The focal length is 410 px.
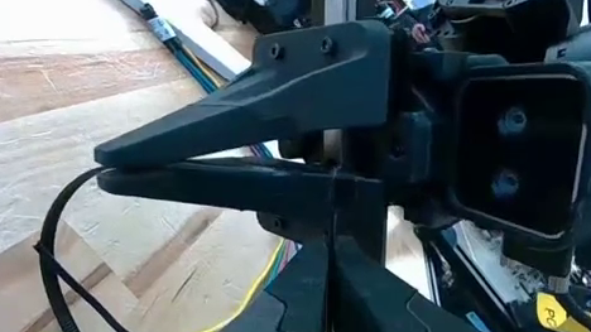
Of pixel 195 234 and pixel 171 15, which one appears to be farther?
pixel 171 15

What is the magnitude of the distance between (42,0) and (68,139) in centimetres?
10.1

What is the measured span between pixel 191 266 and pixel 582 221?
152 millimetres

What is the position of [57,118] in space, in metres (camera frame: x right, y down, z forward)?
(-0.106, -0.021, 0.180)

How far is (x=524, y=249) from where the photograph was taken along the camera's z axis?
124 millimetres

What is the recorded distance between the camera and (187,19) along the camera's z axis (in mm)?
351

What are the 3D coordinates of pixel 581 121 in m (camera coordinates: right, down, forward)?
(0.074, -0.011, 0.107)

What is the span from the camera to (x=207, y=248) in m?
0.21

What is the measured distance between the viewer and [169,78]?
0.29m

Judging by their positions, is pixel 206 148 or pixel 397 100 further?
pixel 397 100

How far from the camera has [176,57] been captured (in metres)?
0.31

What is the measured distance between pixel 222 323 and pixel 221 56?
24.6cm

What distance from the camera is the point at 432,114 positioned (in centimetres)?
13.2

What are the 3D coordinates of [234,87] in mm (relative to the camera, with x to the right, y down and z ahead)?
(-20, -25, 133)

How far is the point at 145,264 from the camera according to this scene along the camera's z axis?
0.17 metres

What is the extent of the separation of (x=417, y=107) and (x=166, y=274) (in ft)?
0.40

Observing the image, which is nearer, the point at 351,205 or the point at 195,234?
the point at 351,205

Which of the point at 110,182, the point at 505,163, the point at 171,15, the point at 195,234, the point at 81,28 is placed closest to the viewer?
the point at 110,182

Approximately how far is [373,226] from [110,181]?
0.08m

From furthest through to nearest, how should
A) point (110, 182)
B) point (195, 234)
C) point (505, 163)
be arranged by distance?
point (195, 234) > point (505, 163) > point (110, 182)

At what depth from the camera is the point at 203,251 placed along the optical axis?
0.662 feet

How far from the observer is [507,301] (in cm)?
64.1

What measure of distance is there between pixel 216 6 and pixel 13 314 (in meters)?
0.44
